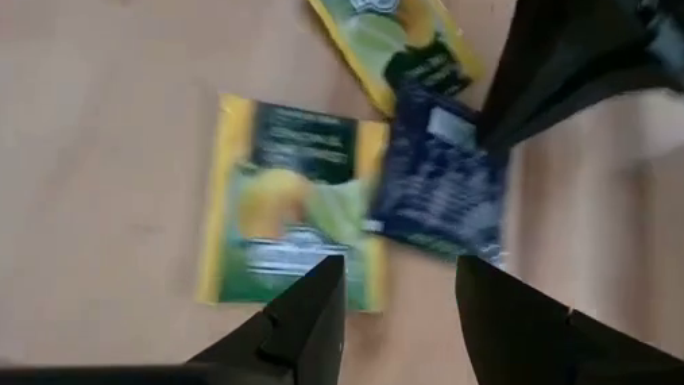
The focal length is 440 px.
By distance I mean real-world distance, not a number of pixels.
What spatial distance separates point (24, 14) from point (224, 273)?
0.11m

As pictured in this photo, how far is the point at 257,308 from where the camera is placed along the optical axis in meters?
0.15

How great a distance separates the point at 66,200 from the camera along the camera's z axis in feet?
0.47

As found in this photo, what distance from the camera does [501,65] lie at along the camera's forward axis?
185mm

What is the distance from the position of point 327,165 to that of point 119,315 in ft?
0.28

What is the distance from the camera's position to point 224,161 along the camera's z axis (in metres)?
0.16

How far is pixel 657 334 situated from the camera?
0.20 m

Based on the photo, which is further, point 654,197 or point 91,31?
point 654,197

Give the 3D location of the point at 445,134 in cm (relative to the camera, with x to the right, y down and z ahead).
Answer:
(4.6, -2.6, 19.3)

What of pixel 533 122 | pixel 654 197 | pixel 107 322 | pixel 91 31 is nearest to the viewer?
pixel 107 322

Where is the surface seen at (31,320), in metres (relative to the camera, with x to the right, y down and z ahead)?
(-0.091, 0.038, 0.132)

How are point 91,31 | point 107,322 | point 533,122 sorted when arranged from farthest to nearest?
1. point 533,122
2. point 91,31
3. point 107,322

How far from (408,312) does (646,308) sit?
132mm

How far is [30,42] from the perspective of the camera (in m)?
0.15

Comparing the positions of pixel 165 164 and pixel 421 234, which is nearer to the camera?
pixel 165 164

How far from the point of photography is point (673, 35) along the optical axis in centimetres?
15.4

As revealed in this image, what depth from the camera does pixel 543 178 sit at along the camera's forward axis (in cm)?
21.0

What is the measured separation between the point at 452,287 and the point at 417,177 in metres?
0.05

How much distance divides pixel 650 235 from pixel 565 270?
66 millimetres

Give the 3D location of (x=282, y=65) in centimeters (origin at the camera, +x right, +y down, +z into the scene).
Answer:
(-2.4, -5.2, 18.3)

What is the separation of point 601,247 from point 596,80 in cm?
8.6

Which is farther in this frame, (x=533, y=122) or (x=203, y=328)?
(x=533, y=122)

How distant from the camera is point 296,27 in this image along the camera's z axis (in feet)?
0.63
